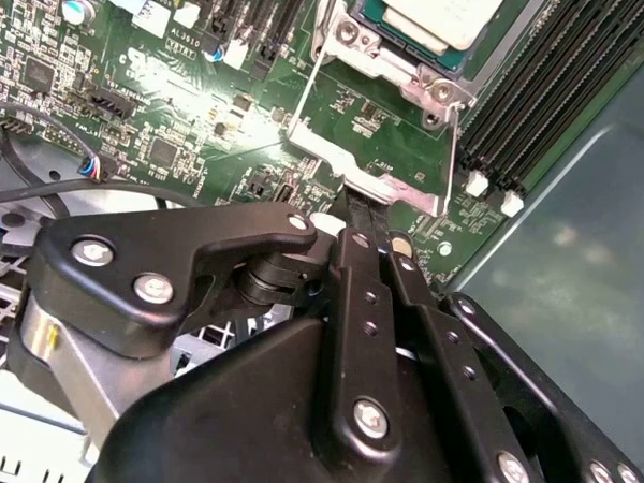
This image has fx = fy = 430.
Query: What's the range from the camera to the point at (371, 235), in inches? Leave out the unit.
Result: 5.4
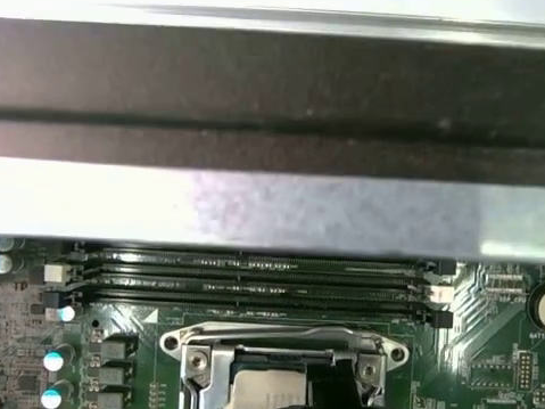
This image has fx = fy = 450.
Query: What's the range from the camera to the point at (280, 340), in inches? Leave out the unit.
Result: 7.2
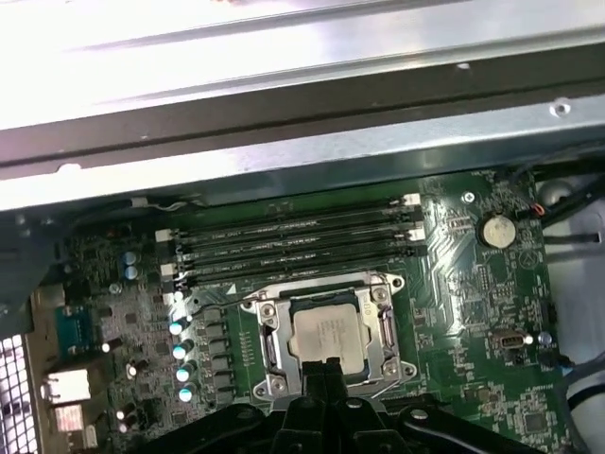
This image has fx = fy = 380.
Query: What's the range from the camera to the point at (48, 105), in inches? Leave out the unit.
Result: 10.3
